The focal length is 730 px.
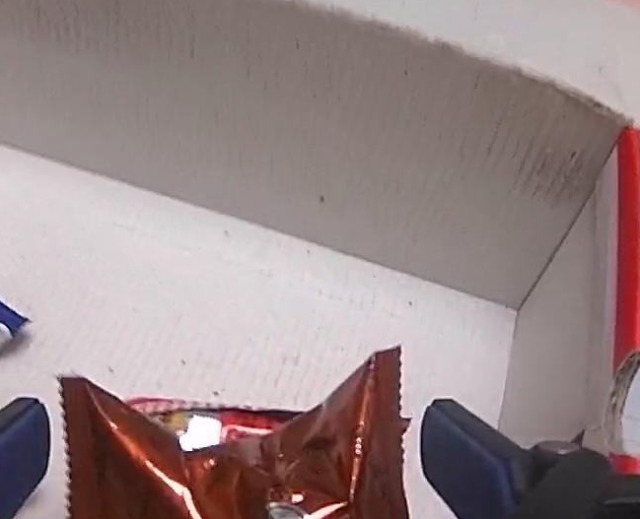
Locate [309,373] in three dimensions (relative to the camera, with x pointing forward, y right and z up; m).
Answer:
(0.267, -0.004, -0.042)

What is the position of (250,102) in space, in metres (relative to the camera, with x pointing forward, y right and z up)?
(0.261, -0.024, 0.057)

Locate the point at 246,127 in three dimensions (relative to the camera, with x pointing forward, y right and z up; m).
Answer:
(0.269, -0.027, 0.049)

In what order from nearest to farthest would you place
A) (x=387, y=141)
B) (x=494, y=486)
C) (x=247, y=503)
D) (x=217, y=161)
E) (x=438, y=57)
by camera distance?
(x=494, y=486)
(x=247, y=503)
(x=438, y=57)
(x=387, y=141)
(x=217, y=161)

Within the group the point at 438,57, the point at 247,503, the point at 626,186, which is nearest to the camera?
the point at 247,503

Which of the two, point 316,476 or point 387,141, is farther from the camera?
point 387,141

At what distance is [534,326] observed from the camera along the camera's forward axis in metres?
0.266

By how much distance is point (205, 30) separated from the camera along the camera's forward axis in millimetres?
244

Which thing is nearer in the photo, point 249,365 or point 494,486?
point 494,486

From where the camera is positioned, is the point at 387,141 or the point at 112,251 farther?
the point at 112,251

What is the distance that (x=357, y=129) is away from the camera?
0.848ft

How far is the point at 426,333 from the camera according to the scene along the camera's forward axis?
28.7 centimetres

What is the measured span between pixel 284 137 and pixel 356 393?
0.124m

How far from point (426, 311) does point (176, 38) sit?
0.143m

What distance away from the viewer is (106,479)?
155mm

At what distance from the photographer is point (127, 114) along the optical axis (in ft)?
0.913

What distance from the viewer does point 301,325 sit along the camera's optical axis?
0.280 meters

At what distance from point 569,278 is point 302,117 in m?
0.109

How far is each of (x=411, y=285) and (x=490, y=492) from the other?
0.648 feet

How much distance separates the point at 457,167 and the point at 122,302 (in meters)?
0.133

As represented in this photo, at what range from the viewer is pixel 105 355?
25.6cm

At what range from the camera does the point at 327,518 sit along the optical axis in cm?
15.5

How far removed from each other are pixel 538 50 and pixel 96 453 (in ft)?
1.237
